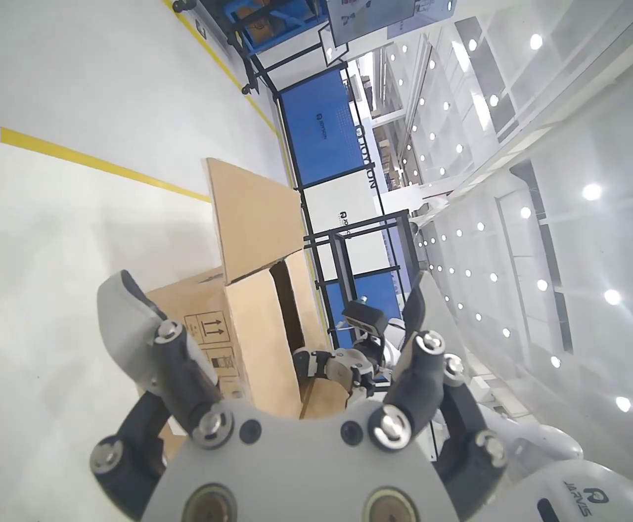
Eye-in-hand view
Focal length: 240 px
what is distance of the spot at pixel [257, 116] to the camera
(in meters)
Approximately 2.668 m.

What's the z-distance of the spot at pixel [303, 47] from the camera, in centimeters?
I'd say 274.0 cm.

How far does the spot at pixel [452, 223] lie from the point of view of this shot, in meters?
5.575 m from the camera.

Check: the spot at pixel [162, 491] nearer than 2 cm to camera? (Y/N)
N.

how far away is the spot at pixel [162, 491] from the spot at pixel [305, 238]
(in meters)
Straight line: 1.138 m.

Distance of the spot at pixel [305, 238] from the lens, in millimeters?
Approximately 1169 mm.

